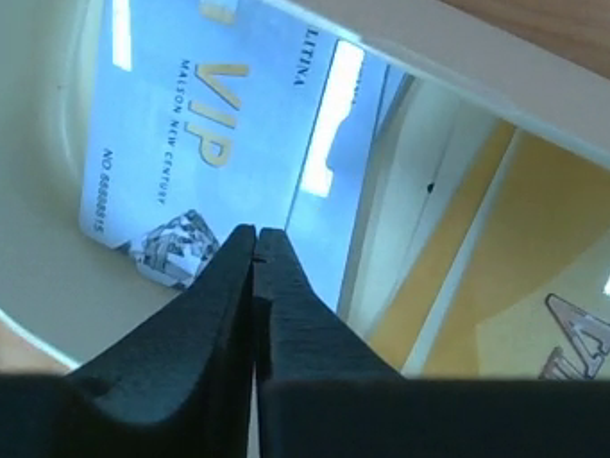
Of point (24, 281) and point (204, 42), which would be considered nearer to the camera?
point (204, 42)

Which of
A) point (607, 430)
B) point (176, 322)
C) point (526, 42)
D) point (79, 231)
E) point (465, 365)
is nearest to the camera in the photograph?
point (607, 430)

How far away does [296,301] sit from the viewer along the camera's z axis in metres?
0.10

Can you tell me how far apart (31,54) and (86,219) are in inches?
1.80

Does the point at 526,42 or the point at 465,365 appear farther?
the point at 465,365

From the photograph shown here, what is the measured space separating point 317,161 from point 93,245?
0.229 feet

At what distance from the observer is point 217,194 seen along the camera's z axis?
17.8cm

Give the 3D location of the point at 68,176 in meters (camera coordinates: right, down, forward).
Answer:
(-0.061, -0.014, 0.199)

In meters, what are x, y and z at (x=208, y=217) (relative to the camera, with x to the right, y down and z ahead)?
(-0.023, -0.003, 0.182)

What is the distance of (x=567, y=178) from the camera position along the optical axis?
14.6 cm

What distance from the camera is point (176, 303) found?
0.10 m

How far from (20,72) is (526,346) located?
128 millimetres

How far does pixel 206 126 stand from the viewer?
6.71 inches

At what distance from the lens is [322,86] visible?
0.511 ft

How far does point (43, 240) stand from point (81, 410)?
163 mm

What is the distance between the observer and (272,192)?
0.566 feet

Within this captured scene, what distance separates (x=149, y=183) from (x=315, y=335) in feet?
0.34

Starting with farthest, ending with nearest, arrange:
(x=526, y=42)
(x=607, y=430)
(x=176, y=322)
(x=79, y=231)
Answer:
(x=79, y=231)
(x=526, y=42)
(x=176, y=322)
(x=607, y=430)

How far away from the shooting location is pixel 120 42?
0.554 feet

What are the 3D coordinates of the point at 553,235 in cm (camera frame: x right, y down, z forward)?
(4.9, 0.1, 15.2)

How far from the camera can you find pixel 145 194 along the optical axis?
187 mm

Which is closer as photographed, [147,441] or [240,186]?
[147,441]
